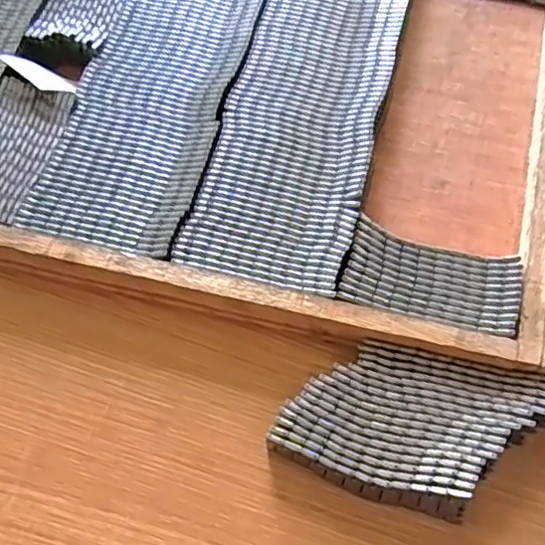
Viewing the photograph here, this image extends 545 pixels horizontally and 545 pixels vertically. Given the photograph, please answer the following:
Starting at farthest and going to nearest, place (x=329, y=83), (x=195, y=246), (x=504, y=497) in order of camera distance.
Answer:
(x=329, y=83)
(x=195, y=246)
(x=504, y=497)

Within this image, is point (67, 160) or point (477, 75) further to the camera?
point (477, 75)

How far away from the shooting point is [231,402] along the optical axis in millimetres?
297

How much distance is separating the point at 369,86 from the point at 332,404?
17.7 cm

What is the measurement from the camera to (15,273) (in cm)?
33.1

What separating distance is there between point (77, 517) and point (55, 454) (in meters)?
0.032

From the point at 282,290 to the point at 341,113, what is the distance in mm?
110

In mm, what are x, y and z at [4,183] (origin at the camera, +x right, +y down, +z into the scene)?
(-137, -45, 334)

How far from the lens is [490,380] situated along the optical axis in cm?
27.3

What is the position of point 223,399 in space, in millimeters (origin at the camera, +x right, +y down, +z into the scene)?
(-23, 62, 298)

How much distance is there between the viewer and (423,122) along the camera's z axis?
35.5 centimetres

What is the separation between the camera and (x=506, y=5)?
15.41 inches

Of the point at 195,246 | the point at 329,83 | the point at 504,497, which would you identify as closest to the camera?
the point at 504,497

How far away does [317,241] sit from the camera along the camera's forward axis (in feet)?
0.998

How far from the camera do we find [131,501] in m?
0.279

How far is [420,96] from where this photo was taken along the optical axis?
36.3 cm

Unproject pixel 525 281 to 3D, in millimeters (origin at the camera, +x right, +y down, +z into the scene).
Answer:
(119, 5, 284)

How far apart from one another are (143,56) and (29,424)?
211 mm

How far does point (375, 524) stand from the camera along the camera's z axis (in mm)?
262

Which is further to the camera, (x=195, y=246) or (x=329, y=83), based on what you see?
(x=329, y=83)

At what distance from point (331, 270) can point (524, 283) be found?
0.296 feet

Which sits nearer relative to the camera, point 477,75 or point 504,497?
point 504,497

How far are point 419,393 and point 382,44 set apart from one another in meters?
0.202
